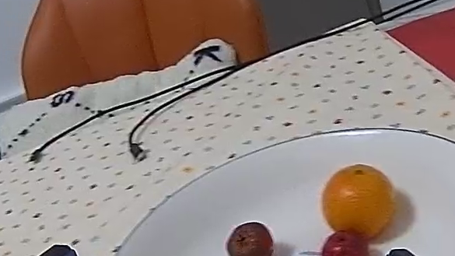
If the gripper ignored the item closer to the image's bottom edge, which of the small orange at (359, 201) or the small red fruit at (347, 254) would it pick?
The small orange
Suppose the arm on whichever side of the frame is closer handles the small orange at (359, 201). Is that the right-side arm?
Yes
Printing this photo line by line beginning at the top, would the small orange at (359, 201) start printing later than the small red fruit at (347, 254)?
No
